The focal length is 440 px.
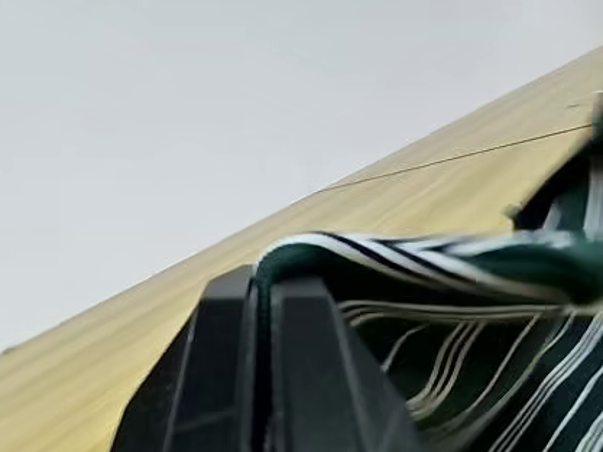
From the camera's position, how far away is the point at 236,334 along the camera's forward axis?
2.63 inches

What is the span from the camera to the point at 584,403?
0.223m

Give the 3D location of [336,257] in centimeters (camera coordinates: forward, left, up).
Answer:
(9.4, -0.7, -0.7)

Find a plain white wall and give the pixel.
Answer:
[143,31]

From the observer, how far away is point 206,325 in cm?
6.9

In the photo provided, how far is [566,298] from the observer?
14.3 cm

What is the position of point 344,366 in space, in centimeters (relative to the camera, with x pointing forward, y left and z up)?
(6.4, -0.6, -2.0)

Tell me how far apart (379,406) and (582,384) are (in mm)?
220

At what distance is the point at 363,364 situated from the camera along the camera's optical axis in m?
0.066

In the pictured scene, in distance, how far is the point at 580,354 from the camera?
25.0 centimetres

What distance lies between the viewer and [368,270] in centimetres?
9.9

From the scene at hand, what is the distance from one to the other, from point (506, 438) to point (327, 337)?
18.6cm

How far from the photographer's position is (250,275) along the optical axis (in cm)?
8.3
